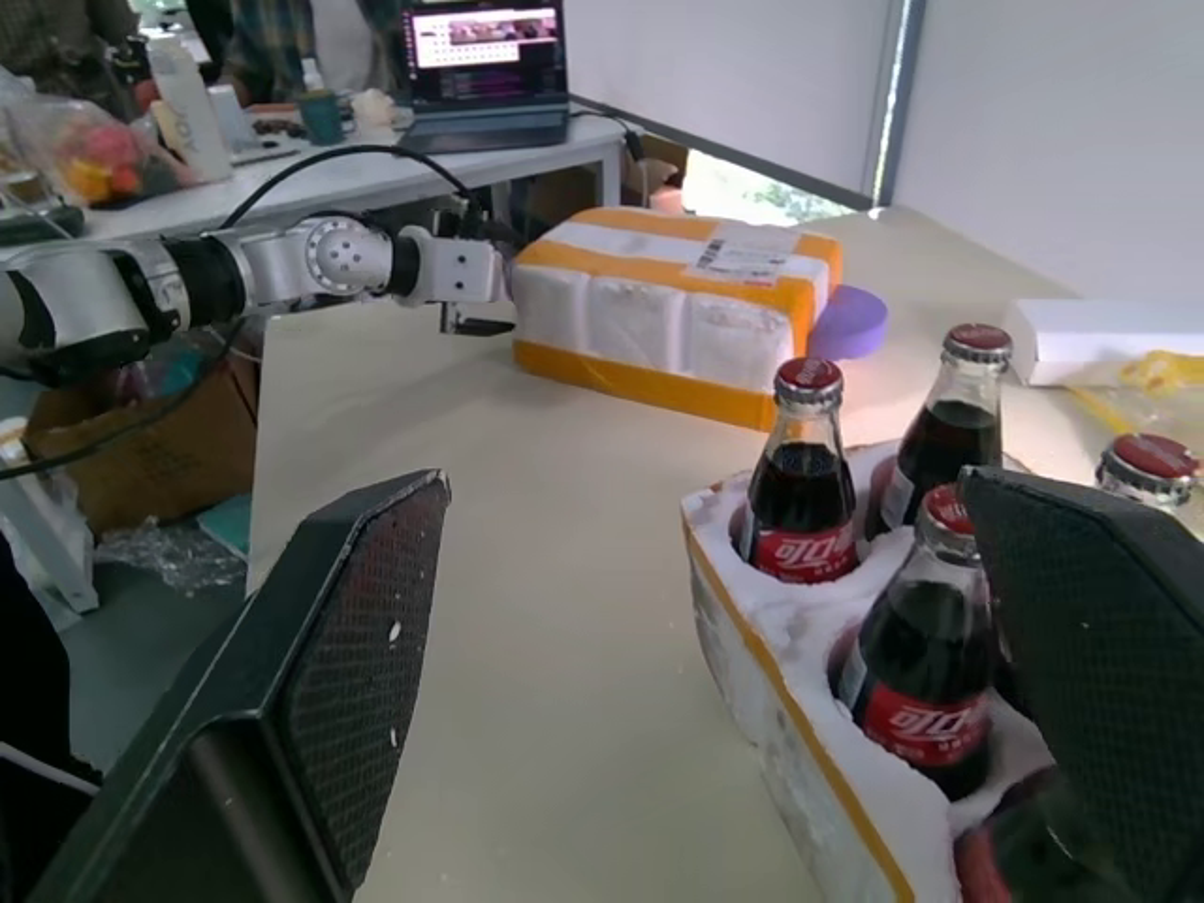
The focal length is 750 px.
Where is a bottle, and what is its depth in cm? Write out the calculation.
Position in the image: (792, 531)
Opposite edges: (788, 362), (796, 582)
Size in pixels = √((796 − 788)² + (582 − 362)²) = 220 px
Actual size ≈ 9.7 cm
Distance = focal length × actual size ÷ size in pixels = 750 × 9.7 ÷ 220 = 33.1 cm
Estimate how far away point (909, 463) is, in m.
0.344
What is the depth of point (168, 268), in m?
0.451
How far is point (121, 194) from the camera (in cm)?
118.0
